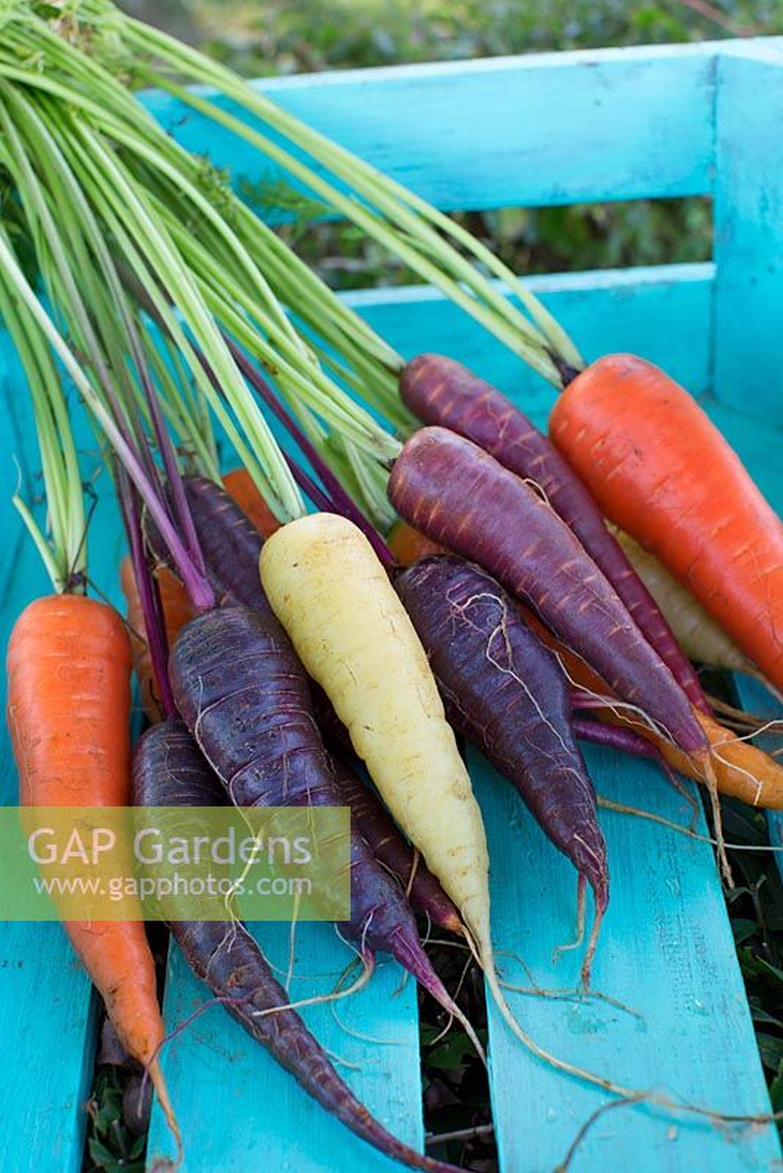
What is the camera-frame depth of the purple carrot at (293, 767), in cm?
64.1
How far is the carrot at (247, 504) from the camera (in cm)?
78.6
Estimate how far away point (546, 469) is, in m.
0.723
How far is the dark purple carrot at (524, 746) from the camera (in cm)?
65.8
